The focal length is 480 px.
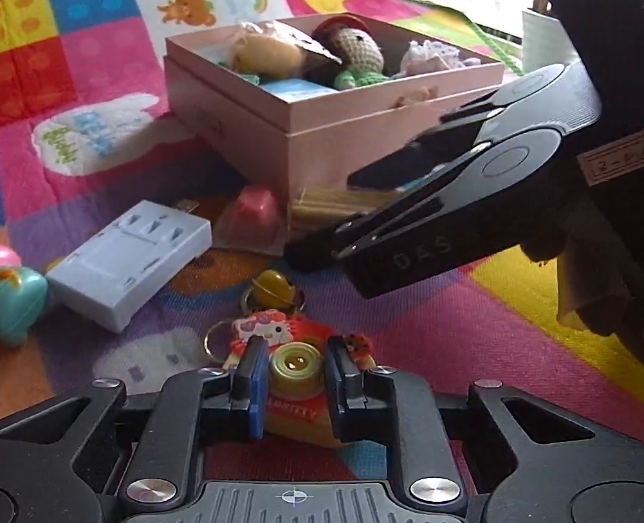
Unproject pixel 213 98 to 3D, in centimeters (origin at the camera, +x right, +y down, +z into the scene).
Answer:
(-7.3, -11.1, 30.9)

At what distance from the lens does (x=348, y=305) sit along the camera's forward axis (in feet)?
0.744

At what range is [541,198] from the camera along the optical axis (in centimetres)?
13.1

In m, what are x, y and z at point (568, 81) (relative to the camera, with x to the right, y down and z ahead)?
(0.092, -0.065, 0.152)

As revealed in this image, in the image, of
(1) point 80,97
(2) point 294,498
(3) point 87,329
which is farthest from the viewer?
(1) point 80,97

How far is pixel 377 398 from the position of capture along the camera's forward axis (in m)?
0.106

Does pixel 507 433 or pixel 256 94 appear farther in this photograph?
pixel 256 94

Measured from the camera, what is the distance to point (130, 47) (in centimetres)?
46.7

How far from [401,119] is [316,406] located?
20.8 centimetres

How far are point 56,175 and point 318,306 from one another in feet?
0.740

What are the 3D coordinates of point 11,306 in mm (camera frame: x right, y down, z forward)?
(-136, 22, 181)

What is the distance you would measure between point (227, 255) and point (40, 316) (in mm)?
102

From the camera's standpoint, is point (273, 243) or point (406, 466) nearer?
point (406, 466)

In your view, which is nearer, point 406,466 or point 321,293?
point 406,466

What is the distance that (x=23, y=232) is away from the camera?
0.845 ft

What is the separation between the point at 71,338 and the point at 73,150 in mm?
206

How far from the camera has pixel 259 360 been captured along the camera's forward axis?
0.122m

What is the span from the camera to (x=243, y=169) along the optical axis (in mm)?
307

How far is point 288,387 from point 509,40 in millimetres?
2468

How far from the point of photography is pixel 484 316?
0.730ft

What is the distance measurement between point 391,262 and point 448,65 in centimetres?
23.4

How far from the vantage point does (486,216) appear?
0.136 metres

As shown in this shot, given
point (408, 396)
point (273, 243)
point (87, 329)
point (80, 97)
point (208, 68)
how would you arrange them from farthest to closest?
point (80, 97) → point (208, 68) → point (273, 243) → point (87, 329) → point (408, 396)
